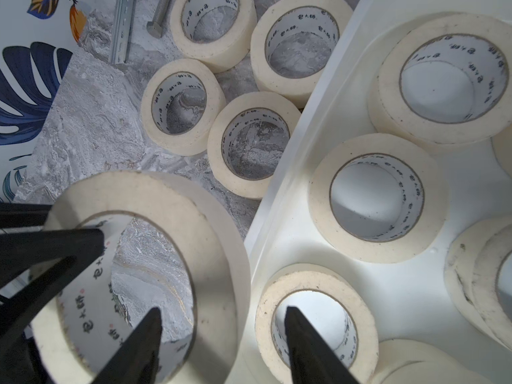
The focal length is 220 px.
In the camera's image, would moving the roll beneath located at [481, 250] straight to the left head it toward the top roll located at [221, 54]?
yes
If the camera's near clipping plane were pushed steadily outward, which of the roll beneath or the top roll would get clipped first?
the roll beneath
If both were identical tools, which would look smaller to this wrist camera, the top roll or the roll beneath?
the top roll
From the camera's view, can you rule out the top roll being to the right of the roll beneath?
yes
